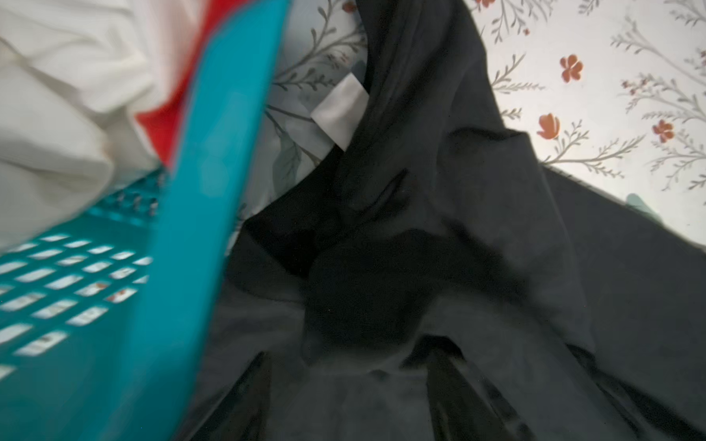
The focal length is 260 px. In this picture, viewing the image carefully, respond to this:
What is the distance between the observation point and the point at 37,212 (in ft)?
0.355

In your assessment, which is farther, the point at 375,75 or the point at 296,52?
the point at 296,52

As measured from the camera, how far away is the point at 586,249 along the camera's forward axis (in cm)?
16.7

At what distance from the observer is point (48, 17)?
99mm

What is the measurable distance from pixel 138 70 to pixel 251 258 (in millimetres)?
90

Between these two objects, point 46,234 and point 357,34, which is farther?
point 357,34

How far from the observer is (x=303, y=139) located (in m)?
0.156

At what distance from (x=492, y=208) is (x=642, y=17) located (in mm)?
173

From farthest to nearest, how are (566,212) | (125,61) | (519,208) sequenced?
(566,212), (519,208), (125,61)

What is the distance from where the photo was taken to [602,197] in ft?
0.556

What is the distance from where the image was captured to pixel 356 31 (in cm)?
15.9

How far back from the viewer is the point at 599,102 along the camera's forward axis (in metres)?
0.174

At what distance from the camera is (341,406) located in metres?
0.155

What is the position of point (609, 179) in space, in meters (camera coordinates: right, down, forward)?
(0.165, -0.025, 0.174)

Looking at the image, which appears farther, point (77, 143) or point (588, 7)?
point (588, 7)

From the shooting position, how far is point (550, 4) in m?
0.171

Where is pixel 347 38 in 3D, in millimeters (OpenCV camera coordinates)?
(-3, -103, 159)

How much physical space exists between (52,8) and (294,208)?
0.389ft

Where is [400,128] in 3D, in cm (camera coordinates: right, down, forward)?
(2.3, -4.1, 12.7)

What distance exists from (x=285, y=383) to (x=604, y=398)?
178mm

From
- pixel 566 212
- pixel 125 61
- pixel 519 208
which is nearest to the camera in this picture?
pixel 125 61

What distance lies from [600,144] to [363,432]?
0.223 meters

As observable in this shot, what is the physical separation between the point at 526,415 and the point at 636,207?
0.469 feet
